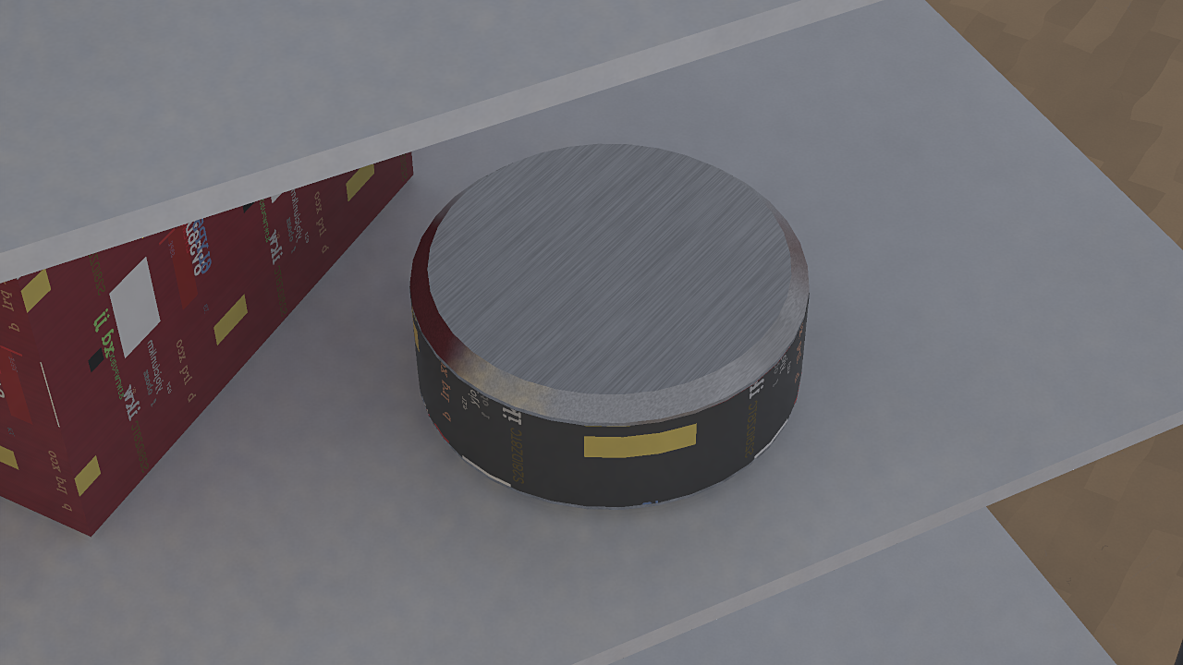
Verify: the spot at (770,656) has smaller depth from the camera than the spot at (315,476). No
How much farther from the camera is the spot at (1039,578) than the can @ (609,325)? 18.2cm
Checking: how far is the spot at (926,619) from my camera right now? 59.1cm
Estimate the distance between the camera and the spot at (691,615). 41.2cm
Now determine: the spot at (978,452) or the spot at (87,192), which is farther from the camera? The spot at (978,452)
